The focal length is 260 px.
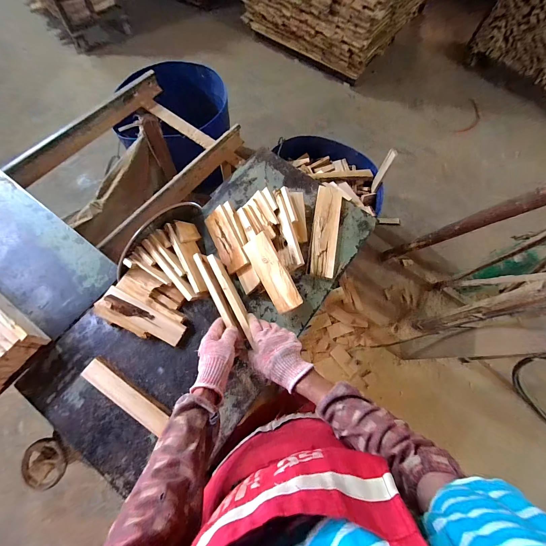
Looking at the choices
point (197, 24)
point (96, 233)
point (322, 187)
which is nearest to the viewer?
point (322, 187)

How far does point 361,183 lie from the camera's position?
1.242 m

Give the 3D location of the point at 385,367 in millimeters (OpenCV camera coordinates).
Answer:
(563, 471, 1299)

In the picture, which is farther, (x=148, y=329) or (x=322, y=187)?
(x=322, y=187)

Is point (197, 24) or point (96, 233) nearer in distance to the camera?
point (96, 233)

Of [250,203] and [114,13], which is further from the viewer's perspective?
[114,13]

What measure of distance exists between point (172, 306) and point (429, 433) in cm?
122.9

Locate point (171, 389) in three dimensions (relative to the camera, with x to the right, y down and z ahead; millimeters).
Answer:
(-217, 250, 557)

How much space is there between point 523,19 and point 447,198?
1278 mm

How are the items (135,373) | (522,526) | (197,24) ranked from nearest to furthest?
(522,526)
(135,373)
(197,24)

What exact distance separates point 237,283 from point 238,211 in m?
0.181

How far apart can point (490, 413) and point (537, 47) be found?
2.393 metres

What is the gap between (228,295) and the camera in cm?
56.7

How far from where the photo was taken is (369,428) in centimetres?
39.7

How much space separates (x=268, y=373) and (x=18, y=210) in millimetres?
744

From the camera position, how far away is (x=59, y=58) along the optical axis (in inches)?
73.32

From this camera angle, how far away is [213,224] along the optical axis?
0.667m

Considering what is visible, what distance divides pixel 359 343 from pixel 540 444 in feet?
2.773

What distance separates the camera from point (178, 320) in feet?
1.897

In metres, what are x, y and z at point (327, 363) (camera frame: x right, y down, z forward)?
(0.271, 0.454, 1.306)

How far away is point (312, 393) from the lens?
0.456 meters

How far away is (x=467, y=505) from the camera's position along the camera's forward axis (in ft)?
0.781

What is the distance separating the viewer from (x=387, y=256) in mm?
1433
